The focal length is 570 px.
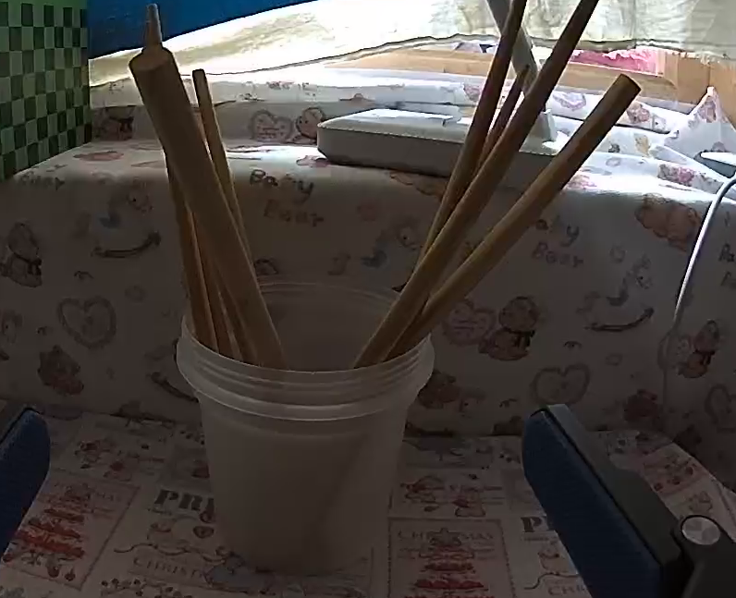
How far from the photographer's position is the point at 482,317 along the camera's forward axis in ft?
0.95

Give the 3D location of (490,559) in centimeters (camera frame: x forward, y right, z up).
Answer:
(23.4, 5.8, -11.7)

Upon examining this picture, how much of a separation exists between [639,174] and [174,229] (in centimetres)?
27.0

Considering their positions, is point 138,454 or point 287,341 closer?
point 287,341

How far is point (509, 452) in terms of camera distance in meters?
0.30

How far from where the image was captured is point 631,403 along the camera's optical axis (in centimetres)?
31.7

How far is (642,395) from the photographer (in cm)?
31.4

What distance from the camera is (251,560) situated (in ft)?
0.72

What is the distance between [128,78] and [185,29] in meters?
0.05

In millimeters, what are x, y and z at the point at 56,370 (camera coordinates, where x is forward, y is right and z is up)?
(293, -179, -45)

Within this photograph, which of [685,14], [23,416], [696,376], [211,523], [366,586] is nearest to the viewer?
[23,416]

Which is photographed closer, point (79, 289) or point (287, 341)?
point (287, 341)

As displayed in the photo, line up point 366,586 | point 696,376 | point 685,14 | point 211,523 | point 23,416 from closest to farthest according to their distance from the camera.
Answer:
1. point 23,416
2. point 366,586
3. point 211,523
4. point 685,14
5. point 696,376

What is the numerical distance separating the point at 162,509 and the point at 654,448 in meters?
0.27

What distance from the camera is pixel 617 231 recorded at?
274 mm

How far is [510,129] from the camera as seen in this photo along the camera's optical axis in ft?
0.49

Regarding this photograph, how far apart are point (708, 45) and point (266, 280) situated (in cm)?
28.7

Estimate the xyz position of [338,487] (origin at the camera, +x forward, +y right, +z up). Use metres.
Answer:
(0.201, -0.009, -0.069)

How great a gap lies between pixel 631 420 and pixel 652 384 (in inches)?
1.10

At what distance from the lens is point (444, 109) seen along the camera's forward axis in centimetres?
36.0

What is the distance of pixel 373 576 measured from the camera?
222 mm

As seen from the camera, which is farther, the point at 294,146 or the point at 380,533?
the point at 294,146

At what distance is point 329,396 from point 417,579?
4.16 inches
